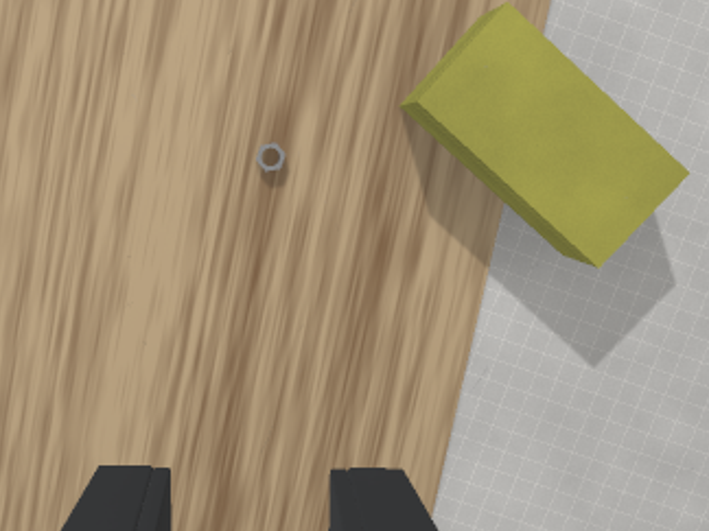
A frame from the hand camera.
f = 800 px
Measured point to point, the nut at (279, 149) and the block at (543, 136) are 9.0 cm apart.
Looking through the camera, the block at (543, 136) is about 27.7 cm away.
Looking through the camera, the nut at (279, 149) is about 29.2 cm away.
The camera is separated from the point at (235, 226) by 29.9 cm.
